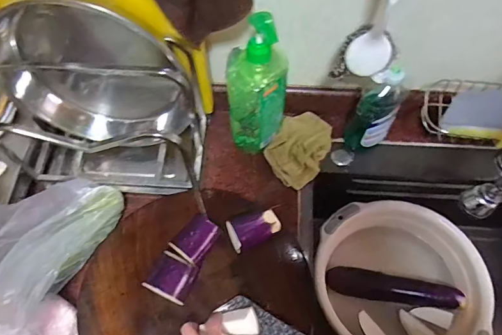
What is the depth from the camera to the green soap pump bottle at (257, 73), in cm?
58.8
